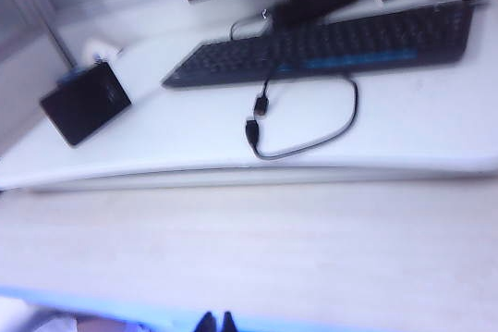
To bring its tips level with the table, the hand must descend 23.3 cm.
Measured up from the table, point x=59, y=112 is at 11.0 cm.
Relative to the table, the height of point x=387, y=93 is 5.7 cm.
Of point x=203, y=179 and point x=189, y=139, point x=203, y=179 is lower.
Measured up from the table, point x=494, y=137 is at 5.8 cm.
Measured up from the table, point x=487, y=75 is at 5.8 cm.
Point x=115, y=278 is 0.0 cm above the table.
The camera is 31.2 cm above the table.
